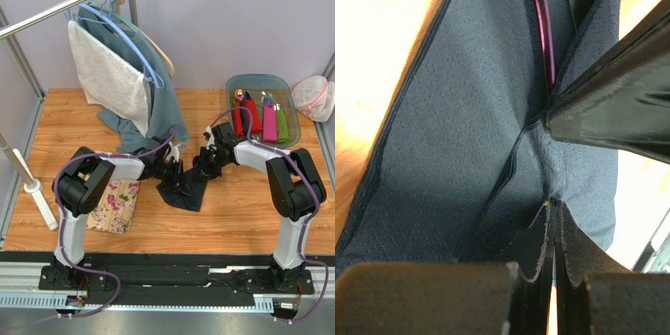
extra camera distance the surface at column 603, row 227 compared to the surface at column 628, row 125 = 10.6 cm
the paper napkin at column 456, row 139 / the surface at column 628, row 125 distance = 5.7 cm
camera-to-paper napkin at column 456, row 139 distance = 10.2 cm
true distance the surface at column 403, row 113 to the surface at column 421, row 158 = 1.5 cm
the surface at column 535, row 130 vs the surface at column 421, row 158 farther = the surface at column 535, row 130
